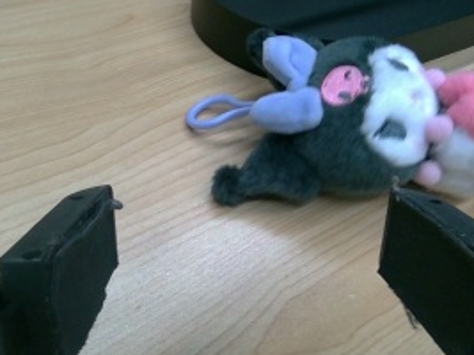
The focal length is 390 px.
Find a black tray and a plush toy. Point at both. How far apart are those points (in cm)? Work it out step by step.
Black tray: at (350, 9), depth ~ 28.4 cm
Plush toy: at (350, 118), depth ~ 14.9 cm
Offset across the image ~ 11.6 cm
Depth offset = 28.4 - 14.9 = 13.5 cm
Straight-line distance = sqrt(offset across the image**2 + depth offset**2) = sqrt(11.6**2 + 13.5**2) = 17.8 cm
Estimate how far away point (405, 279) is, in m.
0.086
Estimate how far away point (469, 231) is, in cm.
7.2
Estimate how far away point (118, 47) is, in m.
0.236
